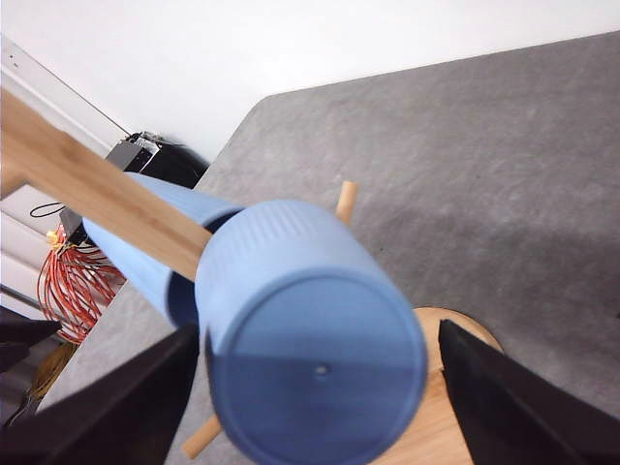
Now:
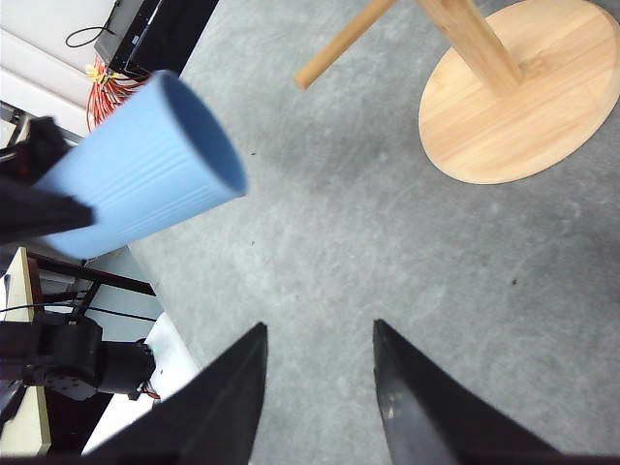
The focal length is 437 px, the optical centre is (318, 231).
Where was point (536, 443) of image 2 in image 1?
on the gripper
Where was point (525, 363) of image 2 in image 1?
out of view
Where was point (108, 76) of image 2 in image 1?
[66, 247]
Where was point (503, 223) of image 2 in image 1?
out of view
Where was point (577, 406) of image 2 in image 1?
out of view
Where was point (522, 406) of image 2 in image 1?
out of view
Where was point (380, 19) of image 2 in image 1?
hidden
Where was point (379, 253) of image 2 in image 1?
out of view
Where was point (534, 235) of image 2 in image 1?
out of view
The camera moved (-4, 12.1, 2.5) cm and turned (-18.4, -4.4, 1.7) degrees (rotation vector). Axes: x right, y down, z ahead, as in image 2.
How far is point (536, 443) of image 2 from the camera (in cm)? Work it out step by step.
Match in image 1: it moves with the camera, so can't triangulate
Estimated depth ~ 7.0 cm
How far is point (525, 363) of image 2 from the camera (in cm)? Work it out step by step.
Match in image 1: out of view, so can't triangulate
Estimated depth ~ 26.7 cm
